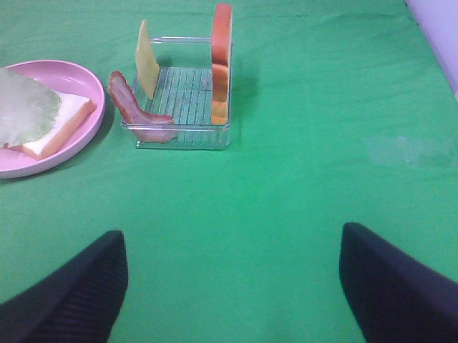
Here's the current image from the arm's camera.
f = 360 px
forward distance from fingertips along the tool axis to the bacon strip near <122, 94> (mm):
336
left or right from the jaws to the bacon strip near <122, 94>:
left
